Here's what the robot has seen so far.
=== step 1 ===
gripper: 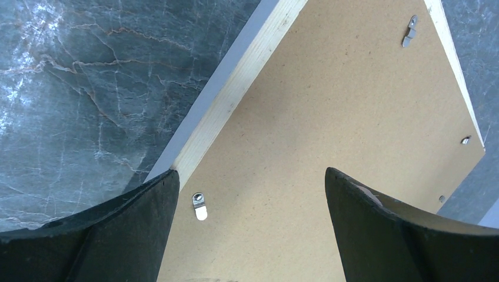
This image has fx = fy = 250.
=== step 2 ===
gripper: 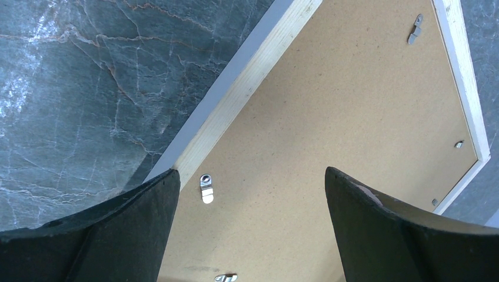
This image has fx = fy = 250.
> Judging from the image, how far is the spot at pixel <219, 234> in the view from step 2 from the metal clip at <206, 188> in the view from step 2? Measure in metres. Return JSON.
{"value_m": 0.051}
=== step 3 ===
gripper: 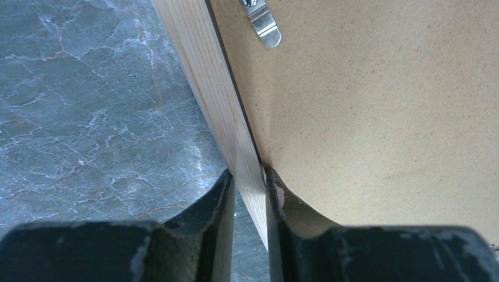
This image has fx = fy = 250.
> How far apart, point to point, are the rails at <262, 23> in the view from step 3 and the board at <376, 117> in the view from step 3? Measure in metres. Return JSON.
{"value_m": 0.080}
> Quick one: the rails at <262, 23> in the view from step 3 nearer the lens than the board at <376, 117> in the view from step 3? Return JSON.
{"value": true}
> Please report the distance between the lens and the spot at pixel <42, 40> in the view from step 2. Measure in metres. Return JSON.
{"value_m": 0.113}
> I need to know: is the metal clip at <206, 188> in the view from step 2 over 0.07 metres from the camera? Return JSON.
{"value": true}
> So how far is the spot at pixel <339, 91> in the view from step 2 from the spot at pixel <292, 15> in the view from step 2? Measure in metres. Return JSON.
{"value_m": 0.075}
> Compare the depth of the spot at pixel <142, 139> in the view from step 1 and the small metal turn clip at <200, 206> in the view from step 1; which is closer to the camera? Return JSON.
{"value": "spot at pixel <142, 139> in the view from step 1"}
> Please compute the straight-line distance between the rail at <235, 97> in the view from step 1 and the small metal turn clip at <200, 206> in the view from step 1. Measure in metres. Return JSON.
{"value_m": 0.081}
